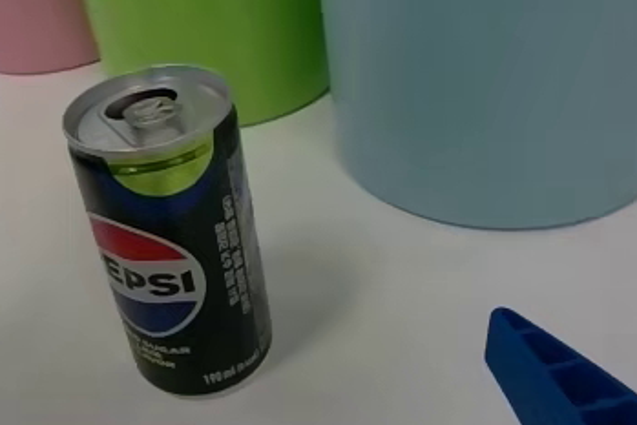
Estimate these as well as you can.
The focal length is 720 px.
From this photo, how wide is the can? Approximately 50 mm
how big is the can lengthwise Approximately 112 mm
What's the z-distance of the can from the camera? Approximately 208 mm
